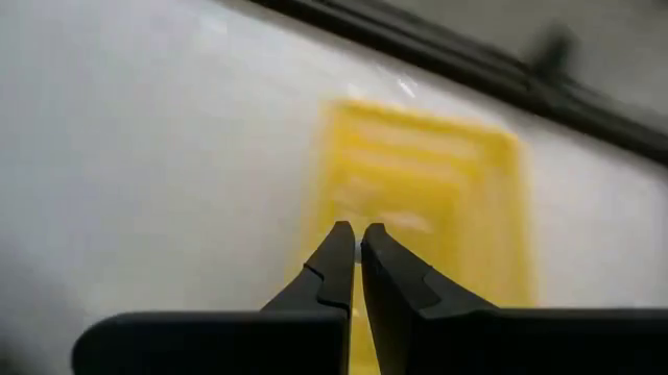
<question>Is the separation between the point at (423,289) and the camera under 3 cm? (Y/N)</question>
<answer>N</answer>
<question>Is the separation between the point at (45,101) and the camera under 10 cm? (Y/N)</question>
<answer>N</answer>
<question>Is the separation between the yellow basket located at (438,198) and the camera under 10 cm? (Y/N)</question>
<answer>N</answer>
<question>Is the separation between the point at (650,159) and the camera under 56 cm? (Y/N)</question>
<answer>Y</answer>
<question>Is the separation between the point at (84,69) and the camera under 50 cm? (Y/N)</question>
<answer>Y</answer>
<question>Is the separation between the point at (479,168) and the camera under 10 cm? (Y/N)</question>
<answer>N</answer>
